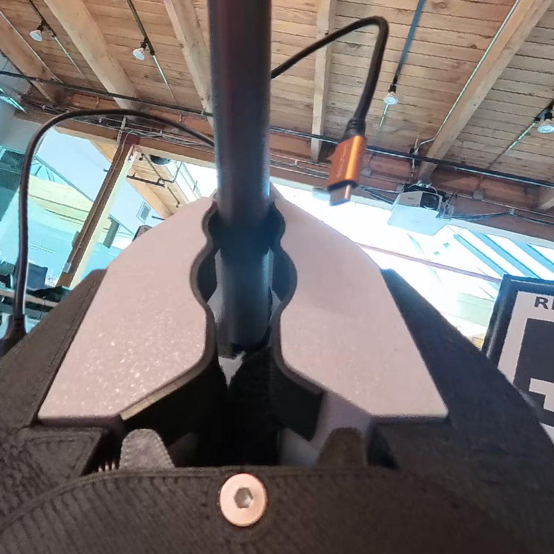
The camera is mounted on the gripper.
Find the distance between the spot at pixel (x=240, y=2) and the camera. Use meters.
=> 0.078 meters
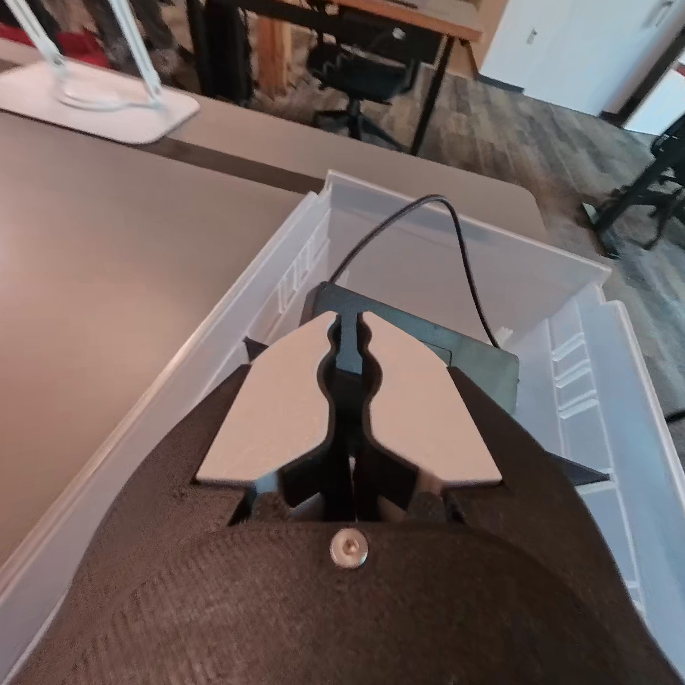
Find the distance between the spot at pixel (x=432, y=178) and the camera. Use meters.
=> 0.460 meters
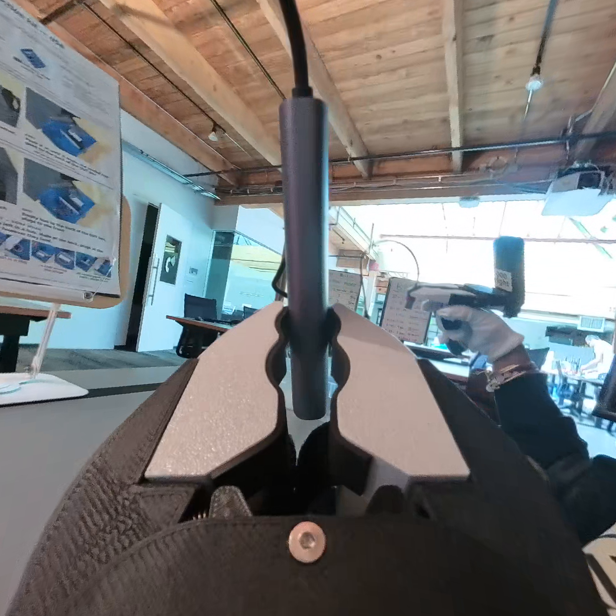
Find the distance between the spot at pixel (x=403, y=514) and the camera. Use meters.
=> 0.055 meters
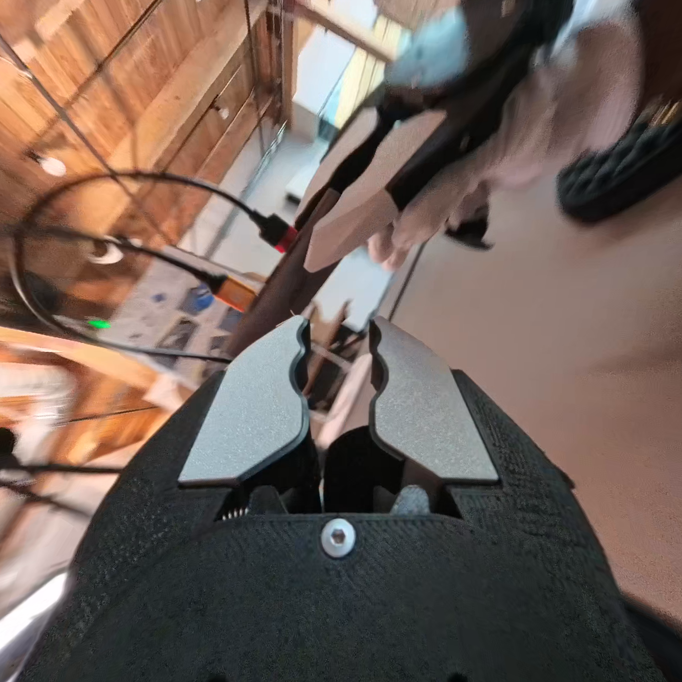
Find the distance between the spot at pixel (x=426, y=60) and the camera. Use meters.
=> 0.143 meters
